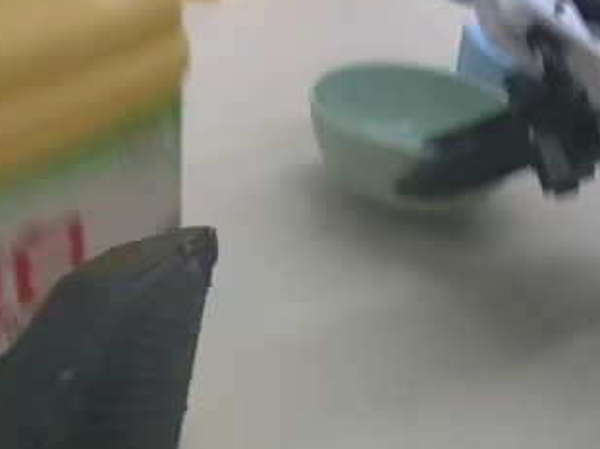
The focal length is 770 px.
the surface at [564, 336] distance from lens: 35.8 cm
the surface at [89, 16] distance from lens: 17.4 cm
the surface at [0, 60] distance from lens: 15.8 cm
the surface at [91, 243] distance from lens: 18.6 cm
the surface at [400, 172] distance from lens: 38.4 cm
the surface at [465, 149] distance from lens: 36.4 cm
